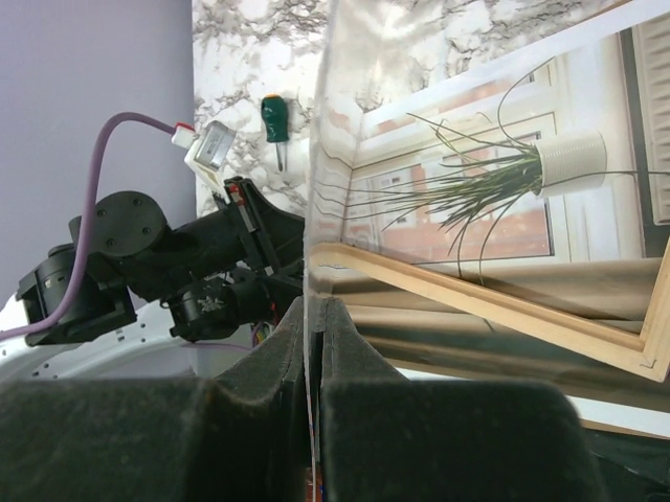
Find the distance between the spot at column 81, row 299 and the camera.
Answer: 13.7 inches
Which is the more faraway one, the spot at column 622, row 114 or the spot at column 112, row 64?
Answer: the spot at column 112, row 64
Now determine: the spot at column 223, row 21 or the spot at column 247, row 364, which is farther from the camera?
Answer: the spot at column 223, row 21
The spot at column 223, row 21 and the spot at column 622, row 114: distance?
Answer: 23.0 inches
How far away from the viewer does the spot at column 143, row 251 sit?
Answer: 13.1 inches
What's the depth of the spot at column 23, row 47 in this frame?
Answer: 23.8 inches
